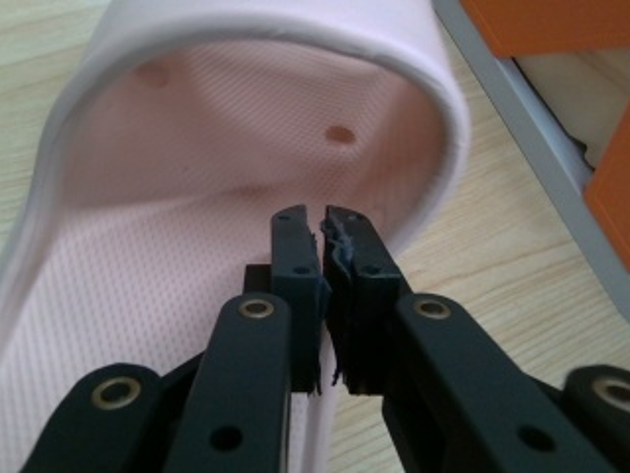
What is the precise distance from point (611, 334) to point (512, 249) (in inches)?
2.05

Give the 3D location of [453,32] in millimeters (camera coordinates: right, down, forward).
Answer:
(66, -97, 210)

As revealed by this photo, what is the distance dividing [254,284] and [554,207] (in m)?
0.16

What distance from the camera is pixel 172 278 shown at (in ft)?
0.40

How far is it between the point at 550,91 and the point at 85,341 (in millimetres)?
204

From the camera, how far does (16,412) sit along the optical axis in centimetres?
10.4

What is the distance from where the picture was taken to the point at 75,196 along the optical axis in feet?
0.39

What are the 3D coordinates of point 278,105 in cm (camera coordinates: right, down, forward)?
(-1.3, -4.7, 15.4)

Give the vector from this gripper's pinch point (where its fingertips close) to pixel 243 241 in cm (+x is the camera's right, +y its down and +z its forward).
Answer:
(-2.3, 0.0, 2.6)

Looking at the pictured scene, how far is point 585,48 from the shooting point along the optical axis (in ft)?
0.55

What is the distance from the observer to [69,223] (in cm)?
11.6

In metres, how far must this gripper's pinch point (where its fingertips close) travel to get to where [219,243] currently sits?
0.04

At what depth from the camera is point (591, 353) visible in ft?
0.58

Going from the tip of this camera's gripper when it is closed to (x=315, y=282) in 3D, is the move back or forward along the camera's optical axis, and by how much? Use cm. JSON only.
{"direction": "back", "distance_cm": 3.1}

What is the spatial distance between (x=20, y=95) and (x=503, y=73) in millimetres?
194

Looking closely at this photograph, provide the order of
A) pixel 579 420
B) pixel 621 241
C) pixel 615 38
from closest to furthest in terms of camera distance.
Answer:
pixel 579 420 → pixel 615 38 → pixel 621 241

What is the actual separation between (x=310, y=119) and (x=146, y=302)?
3.43 inches

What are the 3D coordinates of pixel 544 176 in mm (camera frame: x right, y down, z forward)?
(100, -26, 197)

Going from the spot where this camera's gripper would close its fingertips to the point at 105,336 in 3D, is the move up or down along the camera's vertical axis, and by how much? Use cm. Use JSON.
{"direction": "down", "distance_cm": 2.4}

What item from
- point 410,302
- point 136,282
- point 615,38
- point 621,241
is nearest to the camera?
point 410,302

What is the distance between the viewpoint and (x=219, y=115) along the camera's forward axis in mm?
146

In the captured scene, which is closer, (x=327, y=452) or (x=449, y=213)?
(x=327, y=452)

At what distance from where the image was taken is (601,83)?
179 millimetres

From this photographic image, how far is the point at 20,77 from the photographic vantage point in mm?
136

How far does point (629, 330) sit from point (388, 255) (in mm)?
154

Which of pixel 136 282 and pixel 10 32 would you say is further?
pixel 10 32

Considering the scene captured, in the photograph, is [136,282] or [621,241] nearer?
[136,282]
